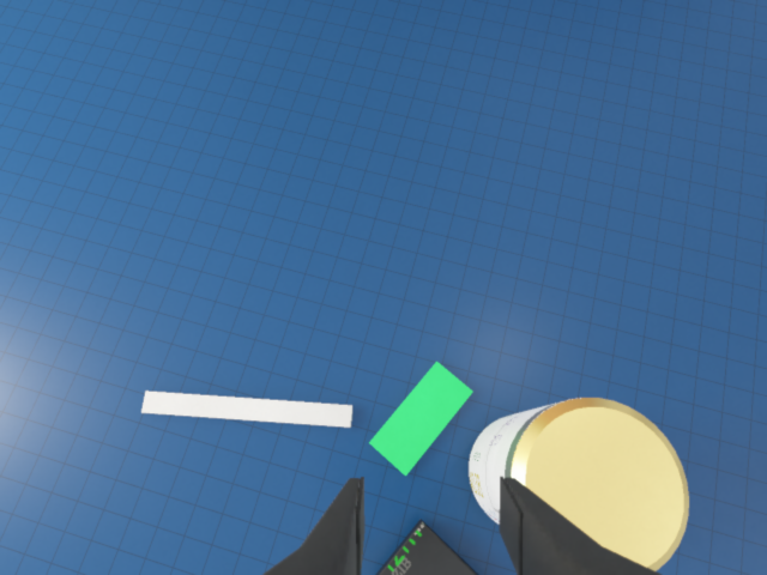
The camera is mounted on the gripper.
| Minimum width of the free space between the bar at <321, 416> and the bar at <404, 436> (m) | 0.015 m |
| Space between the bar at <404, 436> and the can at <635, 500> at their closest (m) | 0.019 m |
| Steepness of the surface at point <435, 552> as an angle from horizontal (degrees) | 0° |
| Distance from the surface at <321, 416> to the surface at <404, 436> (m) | 0.052 m |
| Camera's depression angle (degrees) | 73° |
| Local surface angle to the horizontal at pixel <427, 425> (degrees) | 0° |
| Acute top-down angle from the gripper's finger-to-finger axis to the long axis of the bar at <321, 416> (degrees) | 4° |
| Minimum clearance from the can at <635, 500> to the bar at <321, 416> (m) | 0.074 m |
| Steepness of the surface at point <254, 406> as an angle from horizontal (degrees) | 0° |
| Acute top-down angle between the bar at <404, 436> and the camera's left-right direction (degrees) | 49° |
